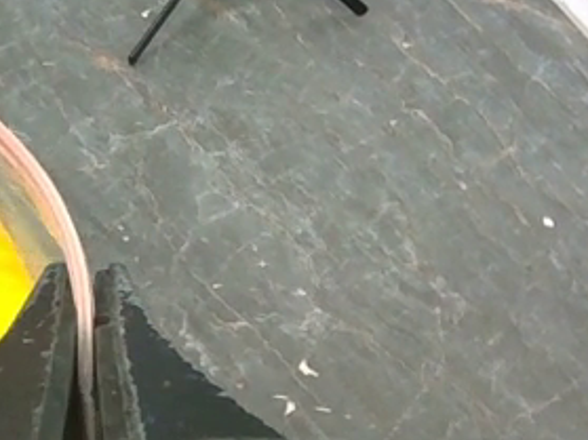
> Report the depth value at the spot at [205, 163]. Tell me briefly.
54.7 centimetres or so.
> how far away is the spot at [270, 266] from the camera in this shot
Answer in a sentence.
It's 51.9 centimetres away.
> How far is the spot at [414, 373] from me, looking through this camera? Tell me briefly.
Depth: 51.0 centimetres.
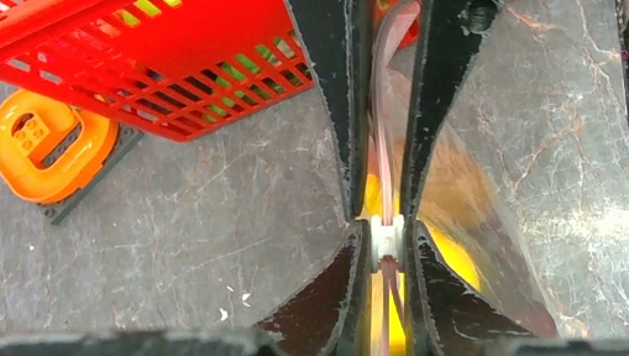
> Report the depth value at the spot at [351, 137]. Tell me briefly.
14.8 centimetres or so.
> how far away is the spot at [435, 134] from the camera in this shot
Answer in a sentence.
It's 14.2 centimetres away.
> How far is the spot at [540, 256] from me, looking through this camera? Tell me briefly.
Depth: 40.7 centimetres.
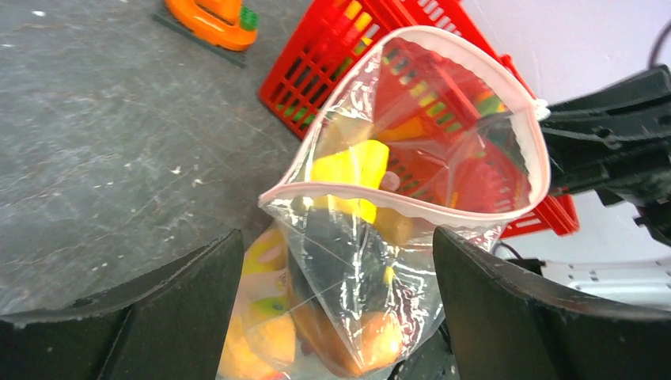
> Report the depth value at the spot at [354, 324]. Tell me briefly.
17.3 centimetres or so.
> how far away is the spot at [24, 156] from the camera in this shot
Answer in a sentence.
It's 28.4 centimetres away.
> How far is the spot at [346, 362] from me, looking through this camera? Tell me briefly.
Depth: 17.4 centimetres.
